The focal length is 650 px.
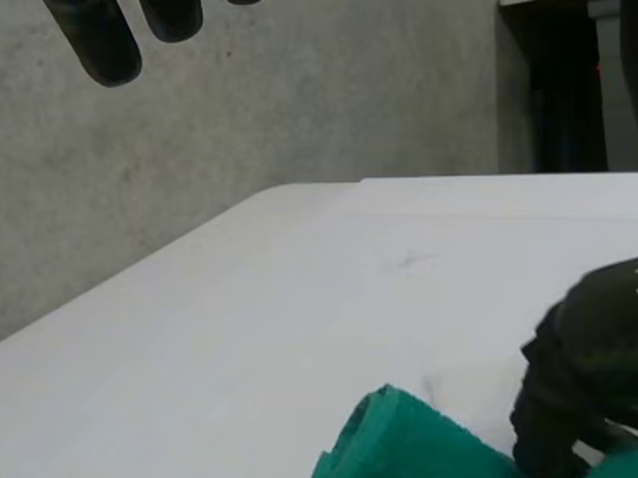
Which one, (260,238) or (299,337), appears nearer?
(299,337)

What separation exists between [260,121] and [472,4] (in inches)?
32.75

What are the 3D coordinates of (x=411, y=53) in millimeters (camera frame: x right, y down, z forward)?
(195, -390, 1355)

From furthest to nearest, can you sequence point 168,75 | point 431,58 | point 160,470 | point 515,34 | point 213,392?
point 515,34
point 431,58
point 168,75
point 213,392
point 160,470

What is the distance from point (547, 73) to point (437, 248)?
1.469 meters

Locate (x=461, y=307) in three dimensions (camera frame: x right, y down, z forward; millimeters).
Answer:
(115, 56, 522)

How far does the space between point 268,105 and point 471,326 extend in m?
0.638

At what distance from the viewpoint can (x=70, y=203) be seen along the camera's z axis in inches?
30.80

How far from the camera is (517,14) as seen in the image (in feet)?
5.886

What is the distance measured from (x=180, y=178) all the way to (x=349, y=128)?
401 millimetres

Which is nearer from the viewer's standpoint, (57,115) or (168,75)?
(57,115)

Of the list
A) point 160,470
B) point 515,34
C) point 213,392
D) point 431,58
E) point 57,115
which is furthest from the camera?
point 515,34

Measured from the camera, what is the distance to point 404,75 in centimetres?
134.1

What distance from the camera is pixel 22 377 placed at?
24.45 inches

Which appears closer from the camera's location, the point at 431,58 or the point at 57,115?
the point at 57,115

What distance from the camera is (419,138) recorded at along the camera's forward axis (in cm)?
139.9

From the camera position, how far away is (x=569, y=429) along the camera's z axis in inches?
9.75

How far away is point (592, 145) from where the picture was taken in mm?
1912

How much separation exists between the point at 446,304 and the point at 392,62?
2.874ft

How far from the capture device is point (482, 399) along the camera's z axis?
41.0 centimetres

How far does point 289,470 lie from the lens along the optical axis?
398mm

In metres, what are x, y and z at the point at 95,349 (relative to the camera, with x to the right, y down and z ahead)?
(-0.211, 0.105, 0.636)

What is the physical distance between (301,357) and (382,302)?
0.298 feet
